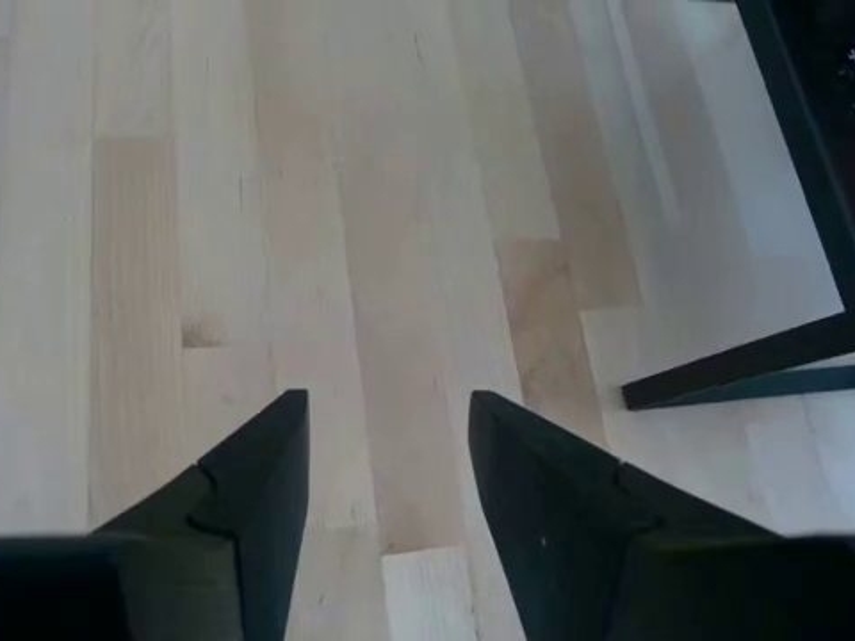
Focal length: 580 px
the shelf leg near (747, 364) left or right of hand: right
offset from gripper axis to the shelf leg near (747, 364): right by 16.9 centimetres / down by 5.3 centimetres
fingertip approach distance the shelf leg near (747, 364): 13.7 centimetres
